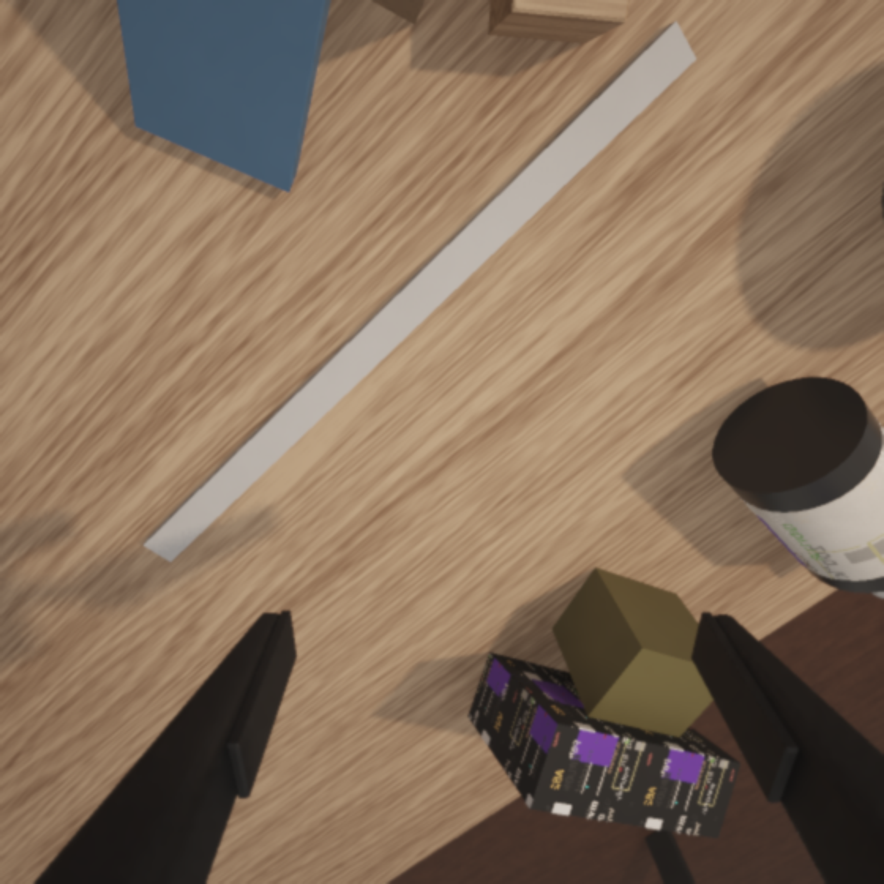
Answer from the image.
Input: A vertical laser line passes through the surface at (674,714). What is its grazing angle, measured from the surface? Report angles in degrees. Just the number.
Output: 90
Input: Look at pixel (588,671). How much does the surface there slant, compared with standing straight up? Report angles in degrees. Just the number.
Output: 0
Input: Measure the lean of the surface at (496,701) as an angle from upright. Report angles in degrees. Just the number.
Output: 0
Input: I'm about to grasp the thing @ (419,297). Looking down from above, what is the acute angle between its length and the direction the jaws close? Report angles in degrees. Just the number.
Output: 42
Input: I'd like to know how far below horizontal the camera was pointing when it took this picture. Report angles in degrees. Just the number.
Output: 62
